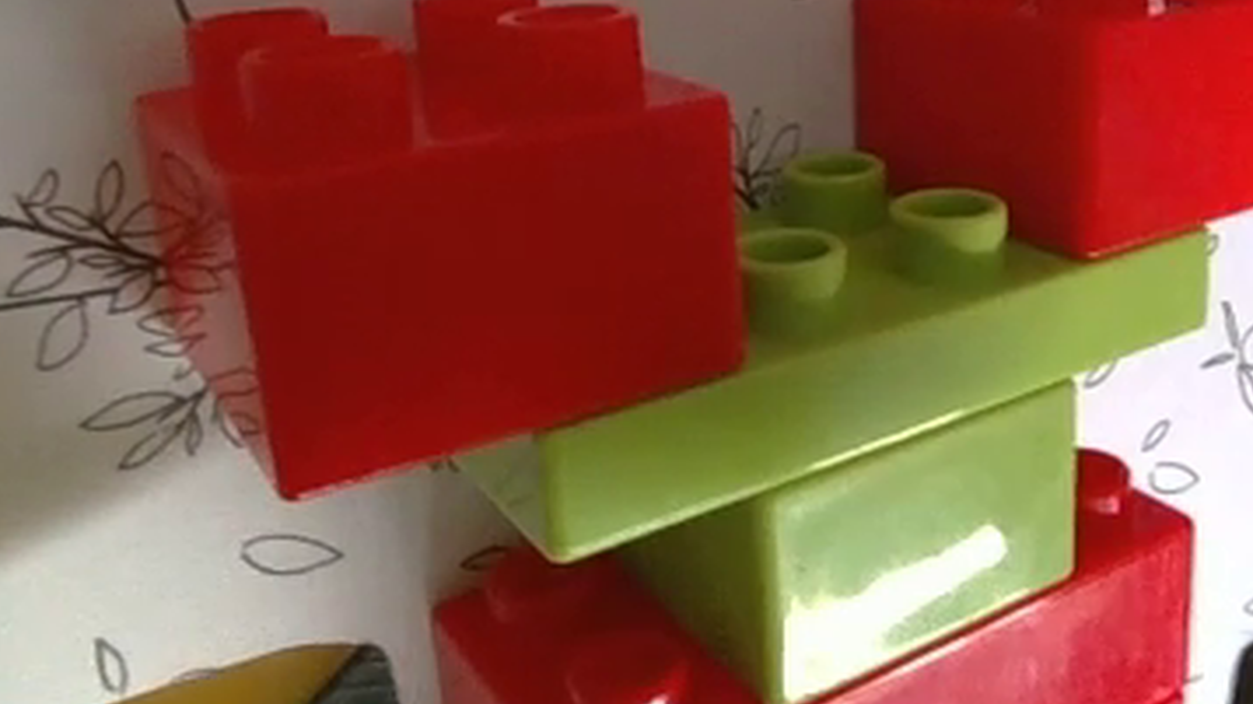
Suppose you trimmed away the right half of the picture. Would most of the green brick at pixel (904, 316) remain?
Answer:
no
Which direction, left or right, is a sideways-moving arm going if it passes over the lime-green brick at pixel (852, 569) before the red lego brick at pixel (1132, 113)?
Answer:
right
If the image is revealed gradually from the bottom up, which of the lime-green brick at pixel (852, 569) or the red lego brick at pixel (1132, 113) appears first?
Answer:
the lime-green brick
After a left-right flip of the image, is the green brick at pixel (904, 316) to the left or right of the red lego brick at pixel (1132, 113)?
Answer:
right
